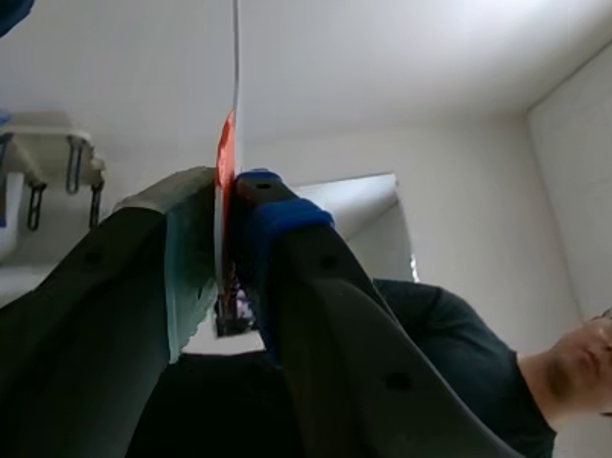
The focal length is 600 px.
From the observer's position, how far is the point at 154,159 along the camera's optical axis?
249.0 centimetres

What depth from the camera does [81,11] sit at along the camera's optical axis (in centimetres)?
142.2

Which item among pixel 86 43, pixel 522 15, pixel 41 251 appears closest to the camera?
pixel 86 43

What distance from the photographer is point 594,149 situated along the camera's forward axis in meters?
2.208

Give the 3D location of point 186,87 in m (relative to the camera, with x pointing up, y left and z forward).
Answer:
(0.465, 0.393, 1.915)

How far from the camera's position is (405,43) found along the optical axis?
1.829 m

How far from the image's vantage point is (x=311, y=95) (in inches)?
82.93

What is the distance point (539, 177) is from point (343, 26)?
4.370 feet

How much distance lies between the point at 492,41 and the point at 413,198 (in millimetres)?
822

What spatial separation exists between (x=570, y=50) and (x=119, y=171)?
1.787 meters

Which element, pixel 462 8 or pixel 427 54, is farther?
pixel 427 54

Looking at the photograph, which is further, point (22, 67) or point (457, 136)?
point (457, 136)

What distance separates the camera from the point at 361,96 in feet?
7.166

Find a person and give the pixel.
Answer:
(474,393)

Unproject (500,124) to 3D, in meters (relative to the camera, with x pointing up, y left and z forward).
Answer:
(0.463, -0.852, 2.613)

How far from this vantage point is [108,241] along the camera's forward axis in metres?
0.091

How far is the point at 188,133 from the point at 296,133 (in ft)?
1.484

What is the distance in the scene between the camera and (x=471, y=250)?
8.319 ft
